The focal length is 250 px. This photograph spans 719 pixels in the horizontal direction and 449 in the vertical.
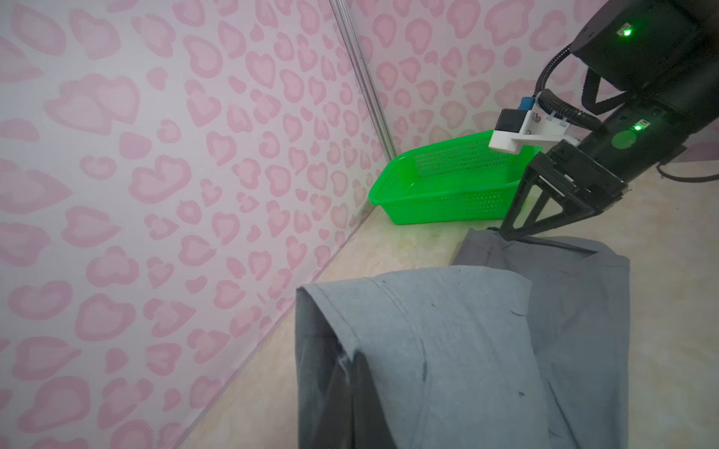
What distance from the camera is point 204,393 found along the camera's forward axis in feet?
1.683

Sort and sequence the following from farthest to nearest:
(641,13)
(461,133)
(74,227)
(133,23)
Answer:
(461,133)
(133,23)
(74,227)
(641,13)

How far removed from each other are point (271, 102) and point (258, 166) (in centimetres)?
14.8

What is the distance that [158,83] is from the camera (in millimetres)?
448

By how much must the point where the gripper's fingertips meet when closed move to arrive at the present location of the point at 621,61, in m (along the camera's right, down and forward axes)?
(0.227, -0.178, 0.116)

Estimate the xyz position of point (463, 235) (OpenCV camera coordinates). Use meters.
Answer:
(0.247, 0.022, 0.549)

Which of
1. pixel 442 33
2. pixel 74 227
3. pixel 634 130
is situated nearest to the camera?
pixel 634 130

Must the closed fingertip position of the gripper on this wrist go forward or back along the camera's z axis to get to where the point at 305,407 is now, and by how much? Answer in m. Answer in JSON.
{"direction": "forward", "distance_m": 0.019}

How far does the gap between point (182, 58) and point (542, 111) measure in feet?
1.944

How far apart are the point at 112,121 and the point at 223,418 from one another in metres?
0.514

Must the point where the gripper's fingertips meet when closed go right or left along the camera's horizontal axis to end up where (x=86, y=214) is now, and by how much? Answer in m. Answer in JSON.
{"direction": "left", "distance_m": 0.411}

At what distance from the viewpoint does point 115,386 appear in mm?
419

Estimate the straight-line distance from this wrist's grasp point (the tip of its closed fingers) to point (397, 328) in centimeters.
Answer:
2.4

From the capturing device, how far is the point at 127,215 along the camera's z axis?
425 mm

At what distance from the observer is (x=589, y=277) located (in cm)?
35.0

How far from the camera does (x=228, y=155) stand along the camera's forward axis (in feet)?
1.747

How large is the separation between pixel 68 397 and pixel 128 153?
1.205 feet

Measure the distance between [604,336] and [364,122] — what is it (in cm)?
71.2

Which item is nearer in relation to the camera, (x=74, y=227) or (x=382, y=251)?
(x=74, y=227)

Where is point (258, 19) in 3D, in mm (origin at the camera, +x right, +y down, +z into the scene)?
(-205, -428, 561)

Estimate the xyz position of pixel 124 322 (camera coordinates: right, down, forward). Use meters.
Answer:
(-0.383, 0.156, 0.427)

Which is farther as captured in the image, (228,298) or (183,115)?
(228,298)

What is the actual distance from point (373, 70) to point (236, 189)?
53.0 centimetres

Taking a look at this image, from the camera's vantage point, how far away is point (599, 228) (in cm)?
42.5

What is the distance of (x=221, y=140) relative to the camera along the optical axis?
20.54 inches

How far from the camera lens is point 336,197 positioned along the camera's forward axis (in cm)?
73.7
